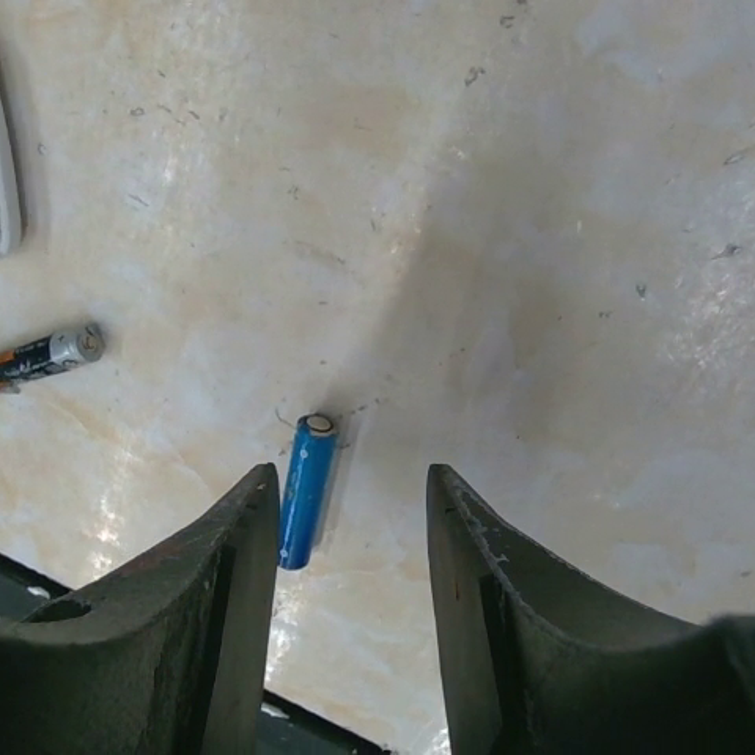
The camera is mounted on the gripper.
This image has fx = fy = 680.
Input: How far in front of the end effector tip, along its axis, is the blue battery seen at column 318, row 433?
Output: 0.016 metres
